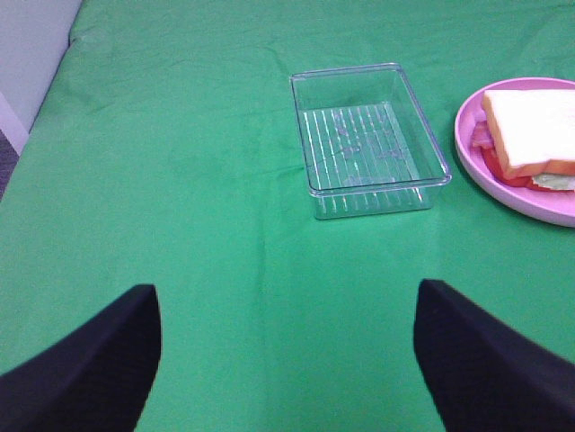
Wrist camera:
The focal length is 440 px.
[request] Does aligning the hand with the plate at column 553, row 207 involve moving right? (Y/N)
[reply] Y.
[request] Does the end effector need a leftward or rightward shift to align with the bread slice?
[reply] Looks like right.
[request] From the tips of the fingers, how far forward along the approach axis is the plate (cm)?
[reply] 30cm along the approach axis.
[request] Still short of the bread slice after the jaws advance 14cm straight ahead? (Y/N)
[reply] Y.
